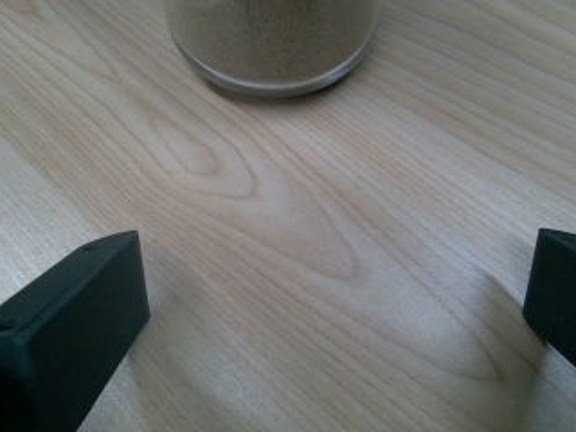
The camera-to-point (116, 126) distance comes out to 0.167 m.
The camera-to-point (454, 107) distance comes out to 0.167 m.
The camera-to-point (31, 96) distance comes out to 0.175 m.
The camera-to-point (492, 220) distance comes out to 0.142 m.
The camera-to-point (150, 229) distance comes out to 0.144 m.
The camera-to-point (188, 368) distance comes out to 0.122 m.
